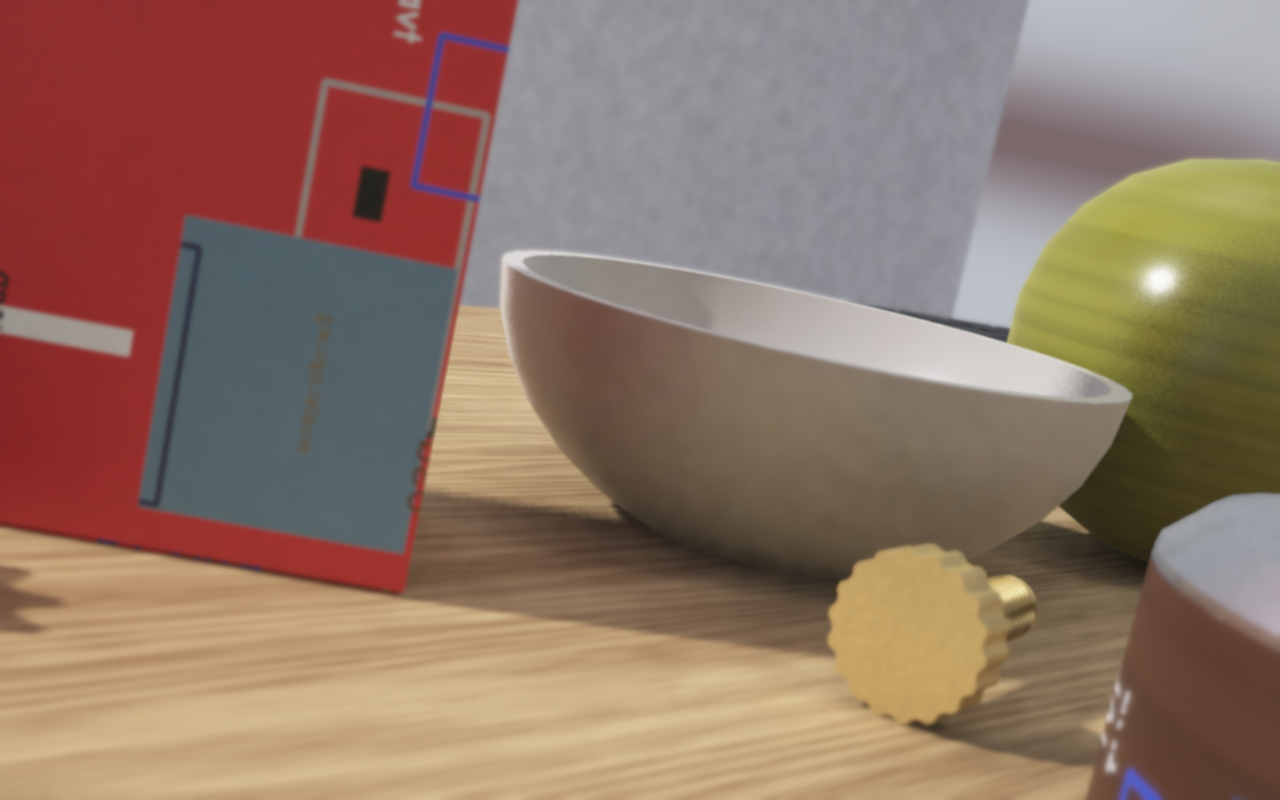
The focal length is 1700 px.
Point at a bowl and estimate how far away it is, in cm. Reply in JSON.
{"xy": [795, 419], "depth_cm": 21.2}
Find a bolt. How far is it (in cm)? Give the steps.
Pixel: (925, 631)
Endpoints: (886, 713), (959, 552)
Span in pixels = √((959 − 886)² + (713 − 552)²) = 177 px
Physical span ≈ 1.9 cm
Distance = focal length × physical span / span in pixels = 1700 × 1.9 / 177 = 18.2 cm
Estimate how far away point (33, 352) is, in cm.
18.4
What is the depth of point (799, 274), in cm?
492.7
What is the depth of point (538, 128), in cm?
413.5
